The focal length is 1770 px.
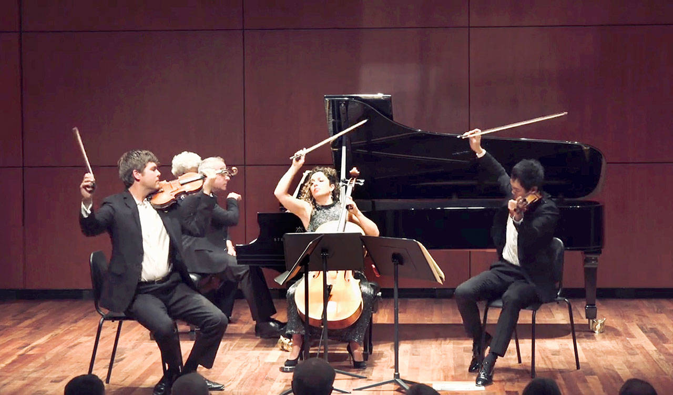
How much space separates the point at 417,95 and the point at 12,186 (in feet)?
11.1

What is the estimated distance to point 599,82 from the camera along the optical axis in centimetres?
1387

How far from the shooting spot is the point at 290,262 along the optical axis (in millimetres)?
8359

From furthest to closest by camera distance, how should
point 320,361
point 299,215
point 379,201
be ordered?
point 379,201, point 299,215, point 320,361

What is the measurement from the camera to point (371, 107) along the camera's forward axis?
11.1m

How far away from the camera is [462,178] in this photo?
11727 millimetres

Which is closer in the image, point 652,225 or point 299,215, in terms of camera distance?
point 299,215

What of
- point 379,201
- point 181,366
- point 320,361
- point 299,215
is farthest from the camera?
point 379,201

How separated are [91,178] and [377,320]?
4758 mm

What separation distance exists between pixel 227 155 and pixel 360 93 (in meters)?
1.20

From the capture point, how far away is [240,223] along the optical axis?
14437 millimetres

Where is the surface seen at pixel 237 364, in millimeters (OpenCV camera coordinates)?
(-559, 945, 10023)

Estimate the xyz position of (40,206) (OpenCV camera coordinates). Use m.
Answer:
(-2.42, 0.08, 14.48)

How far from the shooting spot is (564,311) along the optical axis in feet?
43.0

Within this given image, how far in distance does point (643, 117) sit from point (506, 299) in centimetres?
495

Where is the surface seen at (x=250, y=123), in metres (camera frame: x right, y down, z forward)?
(-0.69, -0.59, 14.27)

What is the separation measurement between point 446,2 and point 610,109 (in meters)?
1.54

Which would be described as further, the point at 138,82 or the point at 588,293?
the point at 138,82

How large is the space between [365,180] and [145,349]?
6.18 ft

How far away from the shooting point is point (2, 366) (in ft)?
32.5

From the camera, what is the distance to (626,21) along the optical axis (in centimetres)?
1377

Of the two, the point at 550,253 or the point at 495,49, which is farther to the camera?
the point at 495,49

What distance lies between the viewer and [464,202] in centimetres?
1234
